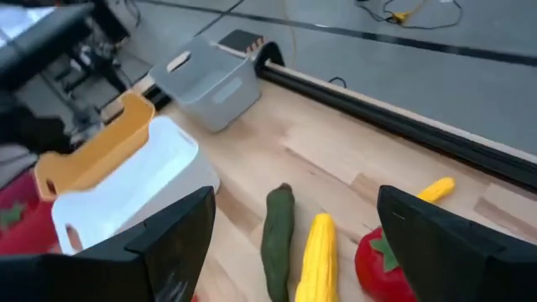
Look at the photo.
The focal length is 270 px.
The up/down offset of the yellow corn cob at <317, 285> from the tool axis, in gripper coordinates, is 14.5 centimetres down.
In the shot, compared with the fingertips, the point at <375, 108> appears higher.
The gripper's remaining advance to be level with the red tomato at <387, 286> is 6.8 centimetres.
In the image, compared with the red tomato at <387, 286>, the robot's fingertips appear higher.
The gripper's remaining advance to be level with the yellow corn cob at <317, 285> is 9.4 centimetres.
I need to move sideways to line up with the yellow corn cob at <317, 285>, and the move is 3.1 centimetres to the right.
